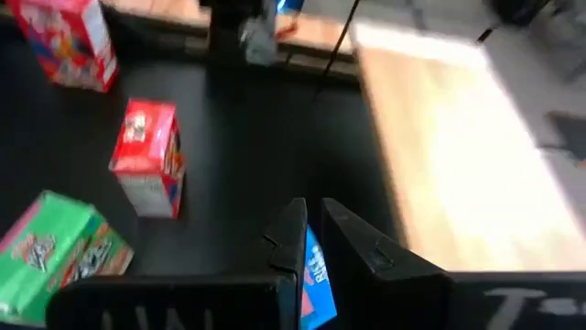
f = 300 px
If the robot shifts sideways to the camera's left, does it go toward or away from the green cereal box at (61, 247)?

toward

If the green cereal box at (61, 247) gets towed away from the middle of the image, which side goes last, right or left?

right

